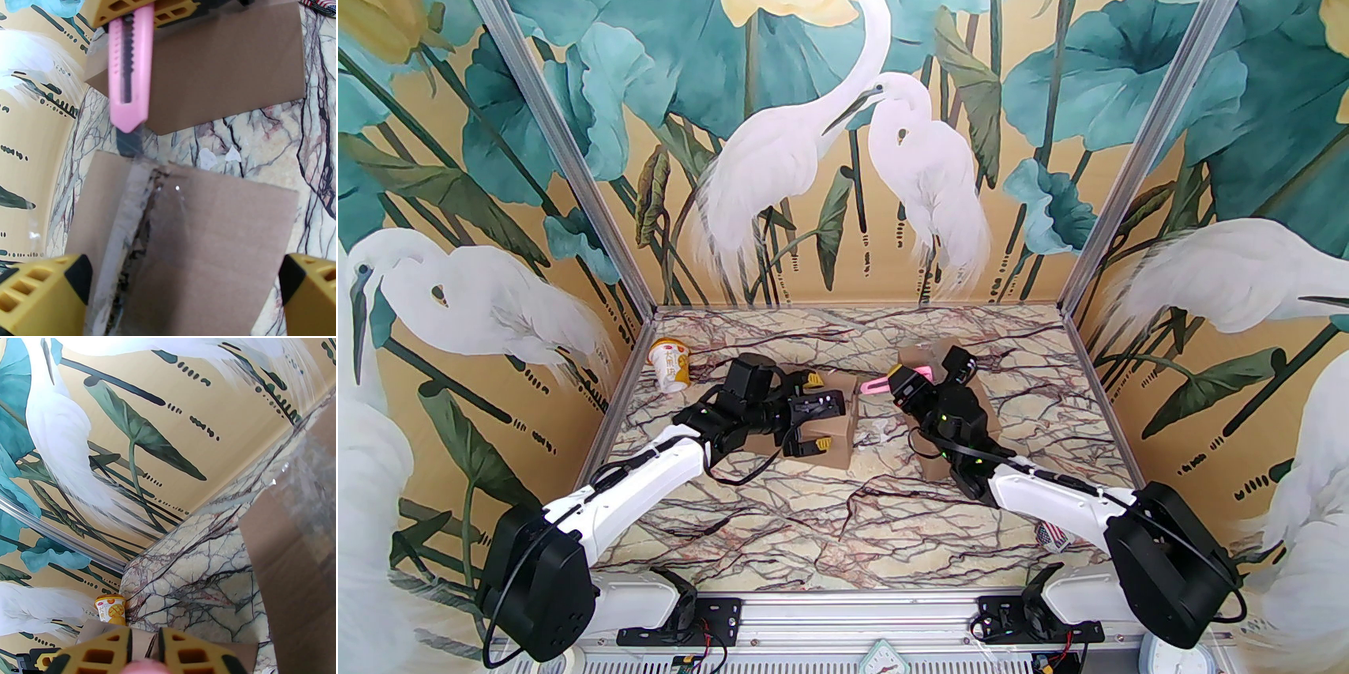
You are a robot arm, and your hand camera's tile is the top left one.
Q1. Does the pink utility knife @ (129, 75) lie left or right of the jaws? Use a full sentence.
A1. The pink utility knife @ (129, 75) is positioned to the gripper's left.

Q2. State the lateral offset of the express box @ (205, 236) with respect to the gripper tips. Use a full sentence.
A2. Taken left-right from the claw, the express box @ (205, 236) is located 14 millimeters to the right.

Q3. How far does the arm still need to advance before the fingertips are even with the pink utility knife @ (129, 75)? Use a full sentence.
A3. Measured along the approach axis, the fingertips are short of the pink utility knife @ (129, 75) by 65 millimeters.

